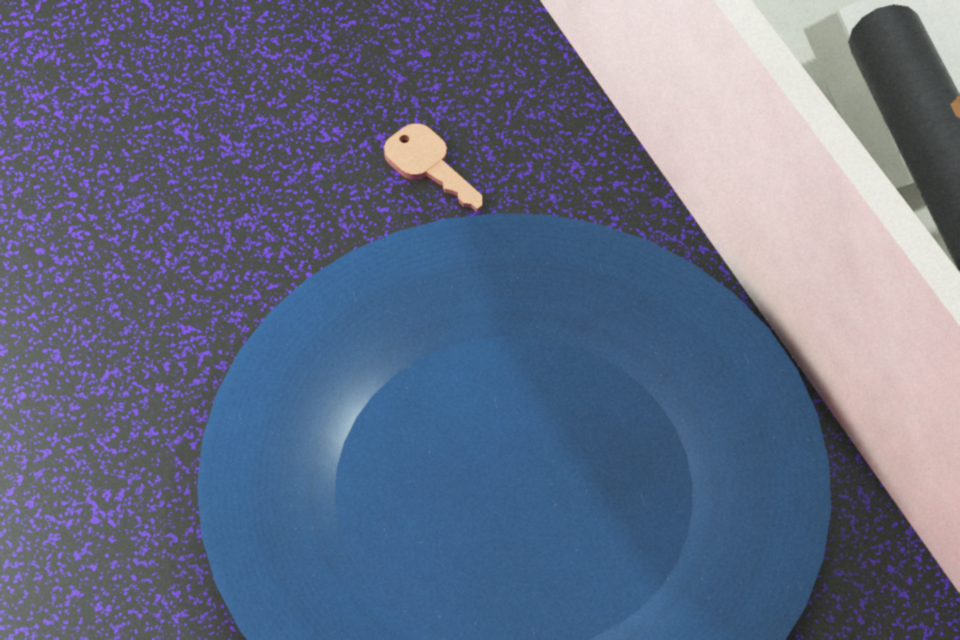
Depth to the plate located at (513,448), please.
86.6 cm
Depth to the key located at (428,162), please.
93.0 cm
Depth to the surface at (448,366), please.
88.3 cm
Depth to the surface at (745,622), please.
82.2 cm
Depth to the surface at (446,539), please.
84.7 cm
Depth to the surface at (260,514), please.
84.3 cm
